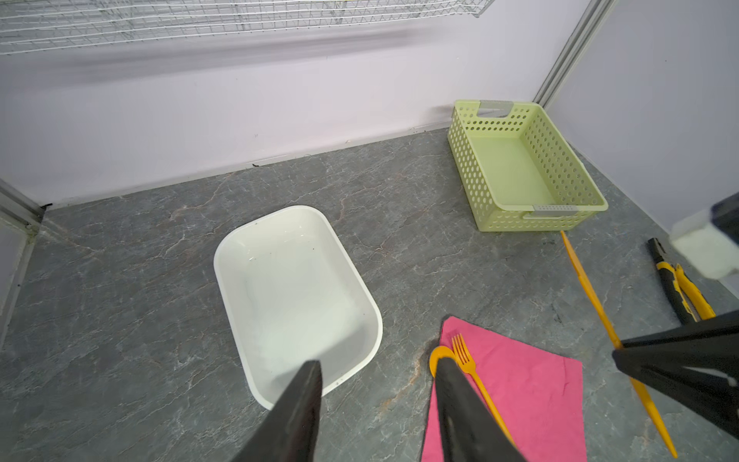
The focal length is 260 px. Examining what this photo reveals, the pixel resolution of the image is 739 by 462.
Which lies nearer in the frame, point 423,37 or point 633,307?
point 633,307

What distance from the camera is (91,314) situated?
0.366 m

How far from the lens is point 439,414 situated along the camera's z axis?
68mm

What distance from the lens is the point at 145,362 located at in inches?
13.39

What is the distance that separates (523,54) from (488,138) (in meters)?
0.214

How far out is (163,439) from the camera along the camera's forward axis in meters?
0.301

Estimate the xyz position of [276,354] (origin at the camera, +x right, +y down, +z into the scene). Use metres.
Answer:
(-0.132, 0.161, 0.353)

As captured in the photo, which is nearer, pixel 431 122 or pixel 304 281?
pixel 304 281

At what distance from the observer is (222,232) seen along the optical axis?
1.478 ft

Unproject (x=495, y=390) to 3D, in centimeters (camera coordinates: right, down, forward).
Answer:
(16.3, 20.7, 35.3)

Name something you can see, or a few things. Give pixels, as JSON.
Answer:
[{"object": "orange knife", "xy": [592, 295]}]

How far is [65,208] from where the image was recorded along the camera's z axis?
0.452 m

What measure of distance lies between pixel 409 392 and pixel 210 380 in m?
0.260

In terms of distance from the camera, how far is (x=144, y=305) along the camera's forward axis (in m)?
0.377

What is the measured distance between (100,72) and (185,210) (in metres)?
0.209

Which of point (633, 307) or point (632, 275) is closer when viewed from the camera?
point (633, 307)

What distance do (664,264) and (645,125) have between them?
0.301 metres

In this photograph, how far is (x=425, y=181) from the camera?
55.4 centimetres
